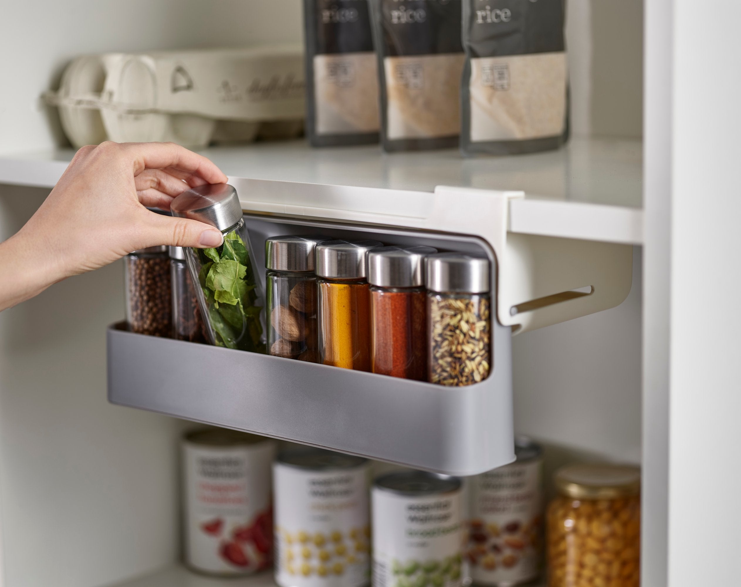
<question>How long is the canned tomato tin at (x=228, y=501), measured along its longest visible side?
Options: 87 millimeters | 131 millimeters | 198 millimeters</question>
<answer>131 millimeters</answer>
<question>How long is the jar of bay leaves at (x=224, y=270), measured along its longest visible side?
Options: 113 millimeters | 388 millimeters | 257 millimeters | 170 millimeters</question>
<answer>113 millimeters</answer>
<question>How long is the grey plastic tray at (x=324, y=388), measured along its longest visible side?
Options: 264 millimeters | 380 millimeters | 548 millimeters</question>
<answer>264 millimeters</answer>
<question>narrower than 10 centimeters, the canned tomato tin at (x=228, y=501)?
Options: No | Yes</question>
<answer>Yes</answer>
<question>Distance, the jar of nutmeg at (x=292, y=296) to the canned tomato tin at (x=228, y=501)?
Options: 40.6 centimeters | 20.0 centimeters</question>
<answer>40.6 centimeters</answer>
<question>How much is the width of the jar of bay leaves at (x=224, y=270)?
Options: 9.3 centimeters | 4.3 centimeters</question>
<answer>4.3 centimeters</answer>
